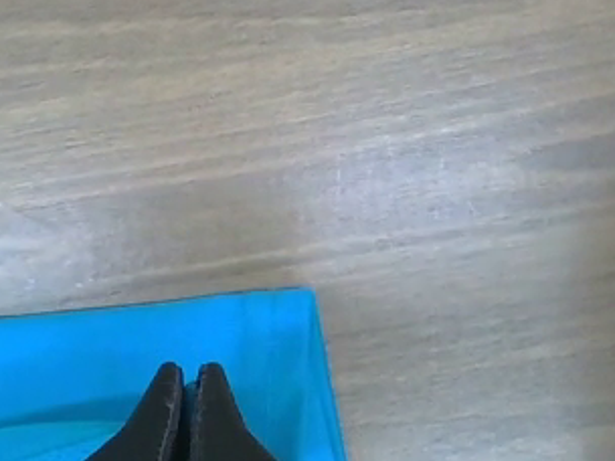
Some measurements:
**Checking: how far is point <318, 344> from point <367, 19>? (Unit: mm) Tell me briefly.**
The distance from point <318, 344> to point <367, 19> is 92 mm.

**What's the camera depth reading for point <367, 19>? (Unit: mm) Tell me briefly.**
Relative to the camera, point <367, 19> sits at a depth of 229 mm.

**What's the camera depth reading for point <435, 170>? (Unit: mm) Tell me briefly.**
In camera coordinates, point <435, 170> has a depth of 230 mm.

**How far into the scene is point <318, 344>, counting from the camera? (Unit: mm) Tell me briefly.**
Relative to the camera, point <318, 344> sits at a depth of 225 mm.

